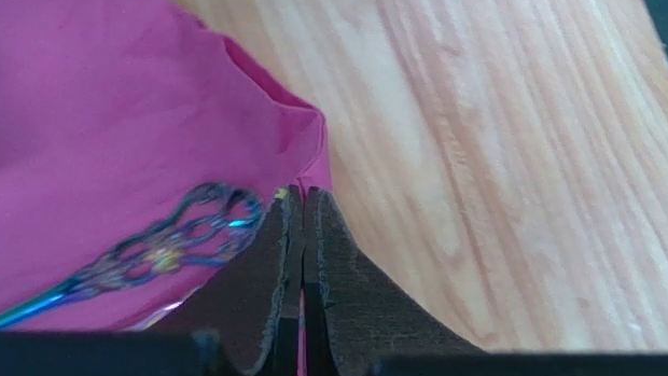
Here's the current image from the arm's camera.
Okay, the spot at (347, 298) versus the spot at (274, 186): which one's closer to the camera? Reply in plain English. When the spot at (347, 298) and the spot at (274, 186) are compared by distance to the camera, the closer is the spot at (347, 298).
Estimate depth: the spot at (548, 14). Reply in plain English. The distance from the camera to the spot at (548, 14) comes out to 0.197 m.
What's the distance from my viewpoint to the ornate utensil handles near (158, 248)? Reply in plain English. From the viewpoint of this photo, the ornate utensil handles near (158, 248) are 0.222 m away.
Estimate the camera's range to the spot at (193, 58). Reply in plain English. Relative to the camera, the spot at (193, 58) sits at a depth of 0.213 m.
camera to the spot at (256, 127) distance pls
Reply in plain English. The camera is separated from the spot at (256, 127) by 0.213 m.
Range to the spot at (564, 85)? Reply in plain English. The distance from the camera to the spot at (564, 85) is 0.199 m.
